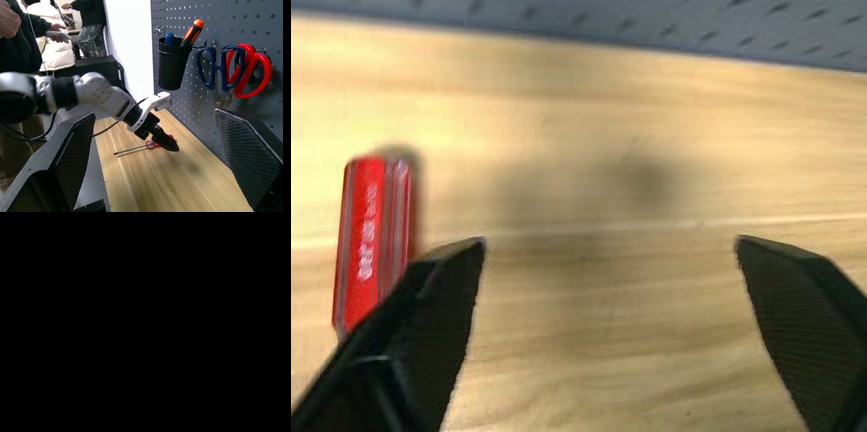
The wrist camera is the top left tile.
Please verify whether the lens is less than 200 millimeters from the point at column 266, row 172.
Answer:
Yes.
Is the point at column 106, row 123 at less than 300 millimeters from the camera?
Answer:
No.
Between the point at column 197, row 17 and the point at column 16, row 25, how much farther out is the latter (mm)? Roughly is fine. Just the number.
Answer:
215
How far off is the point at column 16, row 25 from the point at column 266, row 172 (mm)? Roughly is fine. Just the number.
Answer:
799
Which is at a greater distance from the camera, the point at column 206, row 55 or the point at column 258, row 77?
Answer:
point at column 206, row 55
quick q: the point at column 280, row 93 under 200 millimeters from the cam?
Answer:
No.
